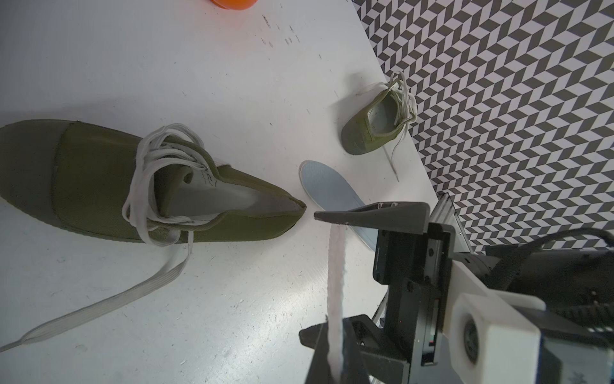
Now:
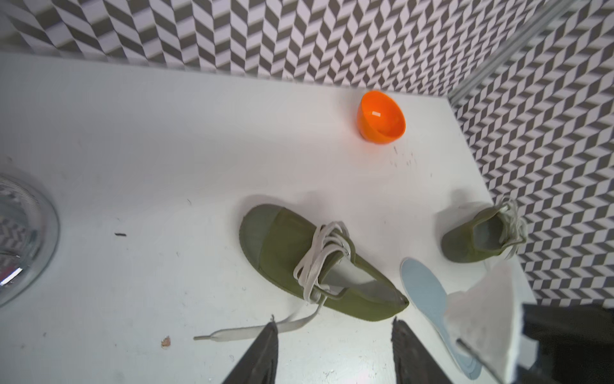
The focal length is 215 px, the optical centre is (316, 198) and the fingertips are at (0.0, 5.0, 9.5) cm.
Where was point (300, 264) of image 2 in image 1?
[128, 199]
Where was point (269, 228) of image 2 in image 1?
[54, 161]
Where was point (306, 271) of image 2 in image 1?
[134, 206]
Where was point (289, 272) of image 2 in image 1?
[118, 215]
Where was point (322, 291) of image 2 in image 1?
[177, 226]
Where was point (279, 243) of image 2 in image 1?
[85, 180]
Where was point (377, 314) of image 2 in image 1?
[276, 228]
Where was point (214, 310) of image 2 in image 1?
[12, 305]
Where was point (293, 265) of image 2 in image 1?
[121, 204]
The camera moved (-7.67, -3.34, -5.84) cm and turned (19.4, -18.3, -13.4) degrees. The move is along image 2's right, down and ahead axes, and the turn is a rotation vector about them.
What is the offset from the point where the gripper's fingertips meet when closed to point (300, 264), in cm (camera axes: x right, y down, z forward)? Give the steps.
Same point in image 1: (128, 199)
Lens distortion: small
Without the rotation = (128, 199) rotated by (-19.4, 18.3, 13.4) degrees = (218, 237)
Shift in x = 218 - 300 = -82 px
Pixels from centre = 218 - 316 = -98 px
Depth = (focal length × move right - pixels from centre × move ahead) / shift = (215 × (-7.67) - (-98) × (-5.84)) / (-82) = (-1649.05 - 572.32) / (-82) = -2221.37 / (-82) = 27.1 cm
Right of the camera ≈ -2.1 cm
Down from the camera ≈ 7.7 cm
From the fingertips = (right, down, depth) - fingertips = (-2.1, 7.7, 27.1) - (0.0, 5.0, 9.5) = (-2.1, 2.7, 17.6) cm
Would closing now pinch that exact spot? no
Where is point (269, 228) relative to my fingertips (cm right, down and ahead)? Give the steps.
Same point in image 1: (54, 161)
Lens distortion: small
Without the rotation = (54, 161) rotated by (-19.4, 18.3, 13.4) degrees = (188, 197)
Shift in x = 188 - 269 = -81 px
Pixels from centre = 188 - 316 = -128 px
Depth = (focal length × move right - pixels from centre × move ahead) / shift = (215 × (-7.67) - (-128) × (-5.84)) / (-81) = (-1649.05 - 747.52) / (-81) = -2396.57 / (-81) = 29.6 cm
Right of the camera ≈ -6.5 cm
Down from the camera ≈ 3.8 cm
From the fingertips = (right, down, depth) - fingertips = (-6.5, 3.8, 29.6) - (0.0, 5.0, 9.5) = (-6.5, -1.2, 20.1) cm
Would closing now pinch that exact spot? no
